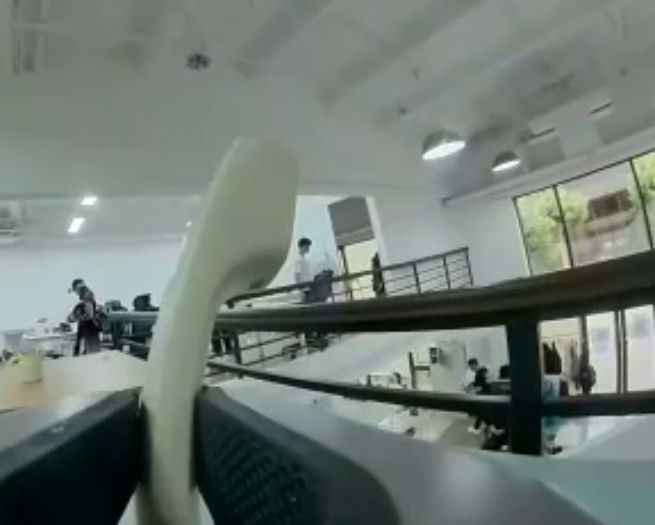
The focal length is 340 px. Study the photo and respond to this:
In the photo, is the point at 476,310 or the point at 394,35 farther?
the point at 394,35

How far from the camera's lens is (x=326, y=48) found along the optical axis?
12.380ft

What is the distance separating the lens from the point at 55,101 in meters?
2.309

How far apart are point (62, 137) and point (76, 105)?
1.226 ft

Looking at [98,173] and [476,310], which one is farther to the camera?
[98,173]

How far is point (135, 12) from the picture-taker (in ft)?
7.407

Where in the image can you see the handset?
[201, 330]

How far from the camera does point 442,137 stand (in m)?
3.897

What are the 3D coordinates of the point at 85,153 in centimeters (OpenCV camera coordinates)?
(-222.6, -104.3, 257.2)

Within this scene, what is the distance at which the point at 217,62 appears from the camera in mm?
3425

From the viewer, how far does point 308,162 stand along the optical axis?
182.26 inches

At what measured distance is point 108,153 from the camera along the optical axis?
2.744 m

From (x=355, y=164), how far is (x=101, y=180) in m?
3.685

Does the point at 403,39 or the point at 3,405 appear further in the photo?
the point at 403,39

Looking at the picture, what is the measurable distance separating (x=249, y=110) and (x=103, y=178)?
6.563 feet

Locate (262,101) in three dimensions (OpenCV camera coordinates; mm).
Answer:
(-702, -2019, 4022)

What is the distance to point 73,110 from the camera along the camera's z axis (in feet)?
8.042

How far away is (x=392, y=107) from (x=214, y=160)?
9.868 ft
